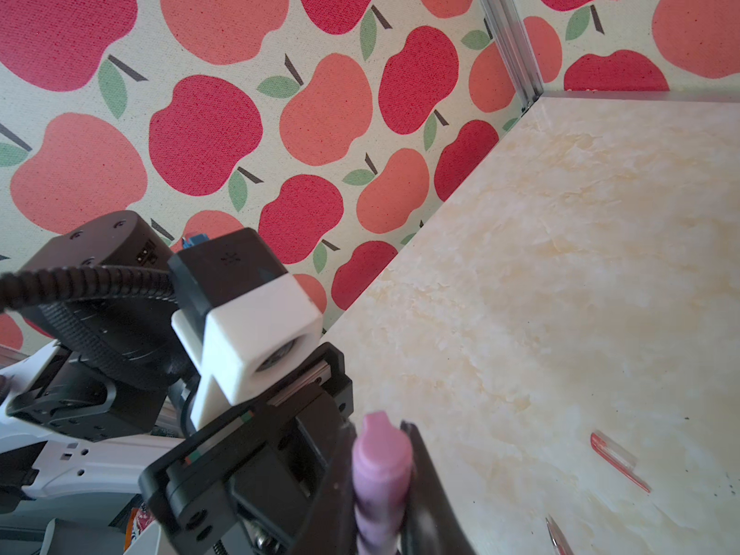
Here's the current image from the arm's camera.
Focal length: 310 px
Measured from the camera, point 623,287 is thirty-five centimetres away.
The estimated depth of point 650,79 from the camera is forty-six centimetres.
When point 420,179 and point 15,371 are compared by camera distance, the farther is point 420,179.
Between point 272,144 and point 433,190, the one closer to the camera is point 272,144.
